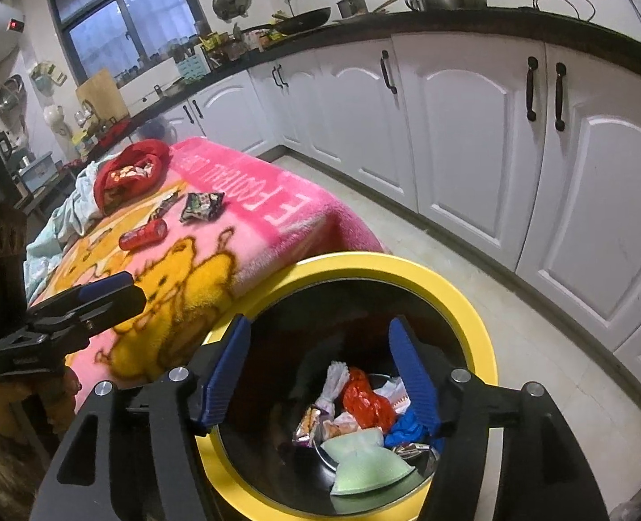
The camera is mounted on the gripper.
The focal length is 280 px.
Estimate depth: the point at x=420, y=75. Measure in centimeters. 51.1
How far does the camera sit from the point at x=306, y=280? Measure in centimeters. 29.6
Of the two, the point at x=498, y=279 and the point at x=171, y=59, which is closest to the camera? point at x=498, y=279
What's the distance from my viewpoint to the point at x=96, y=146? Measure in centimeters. 110.7
